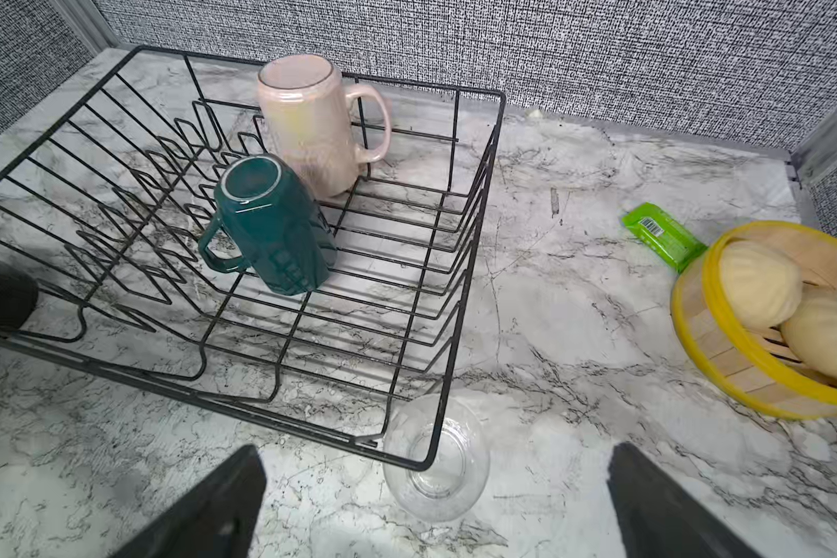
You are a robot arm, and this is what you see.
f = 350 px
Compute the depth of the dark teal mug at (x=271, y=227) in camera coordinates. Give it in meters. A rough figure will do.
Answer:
0.29 meters.
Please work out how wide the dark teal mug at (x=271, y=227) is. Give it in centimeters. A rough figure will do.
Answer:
11 centimeters.
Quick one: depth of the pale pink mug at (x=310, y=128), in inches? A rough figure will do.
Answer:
14 inches.
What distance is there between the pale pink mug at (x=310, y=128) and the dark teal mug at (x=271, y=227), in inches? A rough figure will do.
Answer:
5 inches.
